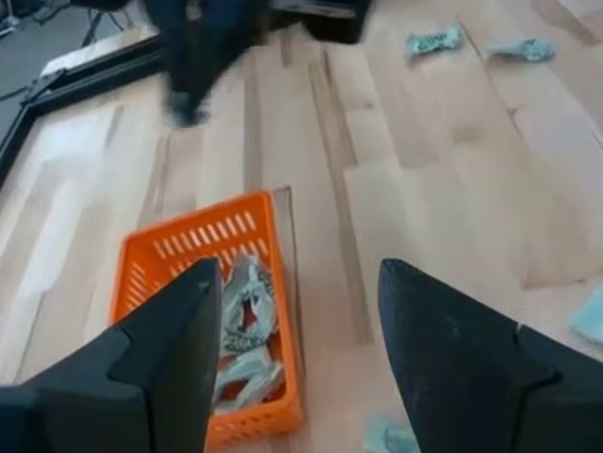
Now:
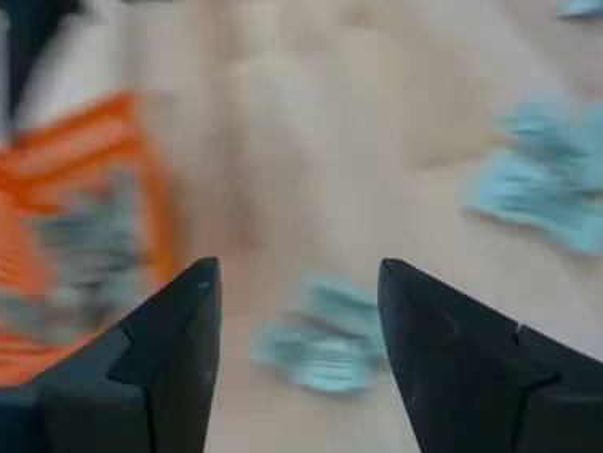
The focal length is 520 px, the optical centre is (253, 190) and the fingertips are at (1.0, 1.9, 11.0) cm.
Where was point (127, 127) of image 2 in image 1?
[257, 222]
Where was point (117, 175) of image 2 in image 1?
[246, 261]
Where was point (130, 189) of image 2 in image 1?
[256, 274]
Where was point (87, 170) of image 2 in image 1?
[219, 255]
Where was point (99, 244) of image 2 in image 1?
[227, 323]
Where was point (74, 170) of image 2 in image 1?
[206, 253]
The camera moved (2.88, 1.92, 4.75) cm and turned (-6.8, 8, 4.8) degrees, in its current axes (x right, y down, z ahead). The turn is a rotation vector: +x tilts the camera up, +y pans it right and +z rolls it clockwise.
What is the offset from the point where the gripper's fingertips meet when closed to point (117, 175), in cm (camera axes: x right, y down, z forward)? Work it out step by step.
Match in image 1: (246, 261)
Lens distortion: small
Corrected for the turn = (246, 261) rotated by (6.8, -8, -4.8) degrees = (177, 203)
Shift in x = 177 − 117 = 60 px
Pixels from centre = 177 − 253 = -76 px
Depth = (focal length × move right − pixels from centre × move ahead) / shift = (520 × 2.88 − (-76) × 4.75) / 60 = (1497.6 − (-361)) / 60 = 1858.6 / 60 = 31.0 cm
Right of the camera = (x − centre x) × depth / focal length = (117 − 253) × 31.0 / 520 = -8.1 cm
Down from the camera = (y − centre y) × depth / focal length = (175 − 190) × 31.0 / 520 = -0.9 cm
Offset = (right, down, depth) − fingertips = (-8.1, -0.9, 31.0) − (1.0, 1.9, 11.0) = (-9.1, -2.8, 20.0) cm
Between the fingers? no
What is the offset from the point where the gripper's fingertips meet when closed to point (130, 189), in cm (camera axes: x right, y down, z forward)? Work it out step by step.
Match in image 1: (256, 274)
Lens distortion: small
Corrected for the turn = (256, 274) rotated by (6.8, -8, -4.8) degrees = (188, 214)
Shift in x = 188 − 130 = 58 px
Pixels from centre = 188 − 253 = -65 px
Depth = (focal length × move right − pixels from centre × move ahead) / shift = (520 × 2.88 − (-65) × 4.75) / 58 = (1497.6 − (-308.75)) / 58 = 1806.35 / 58 = 31.1 cm
Right of the camera = (x − centre x) × depth / focal length = (130 − 253) × 31.1 / 520 = -7.4 cm
Down from the camera = (y − centre y) × depth / focal length = (189 − 190) × 31.1 / 520 = -0.1 cm
Offset = (right, down, depth) − fingertips = (-7.4, -0.1, 31.1) − (1.0, 1.9, 11.0) = (-8.4, -2.0, 20.1) cm
Between the fingers? no
